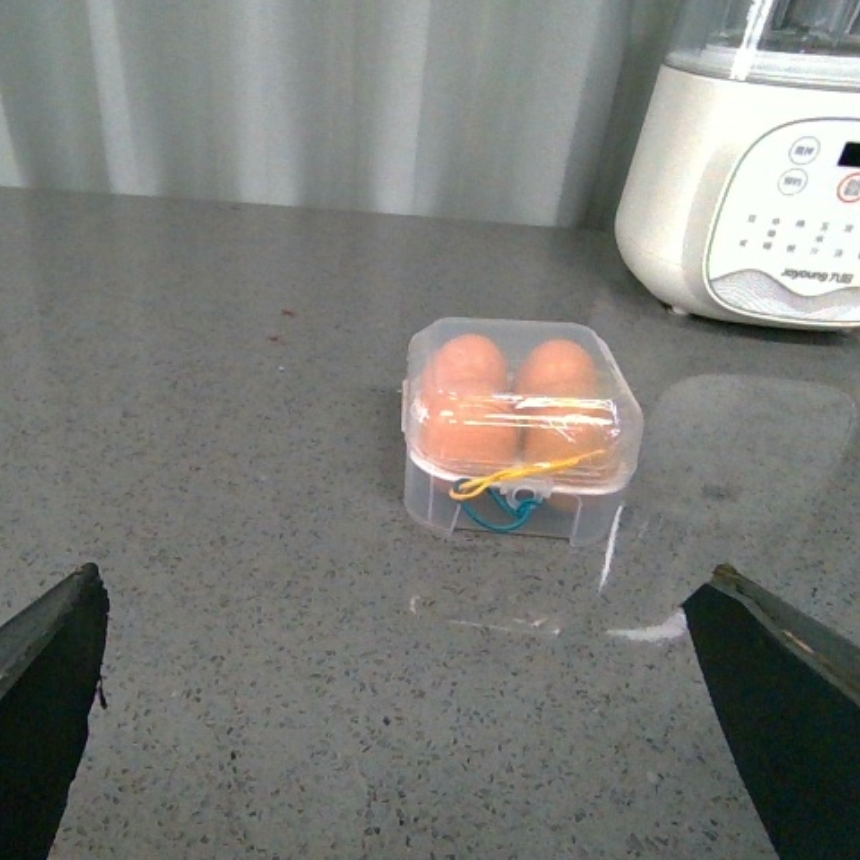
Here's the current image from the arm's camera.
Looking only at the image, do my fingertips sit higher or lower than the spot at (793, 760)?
Higher.
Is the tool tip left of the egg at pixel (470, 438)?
Yes.
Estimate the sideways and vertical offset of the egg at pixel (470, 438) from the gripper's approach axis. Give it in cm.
right by 4.8, down by 7.8
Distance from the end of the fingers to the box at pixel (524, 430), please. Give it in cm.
20.8
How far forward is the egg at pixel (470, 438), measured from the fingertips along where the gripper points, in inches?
7.1
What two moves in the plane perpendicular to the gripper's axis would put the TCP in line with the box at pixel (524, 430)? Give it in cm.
right by 7.0, down by 7.5
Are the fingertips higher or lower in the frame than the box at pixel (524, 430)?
Lower.
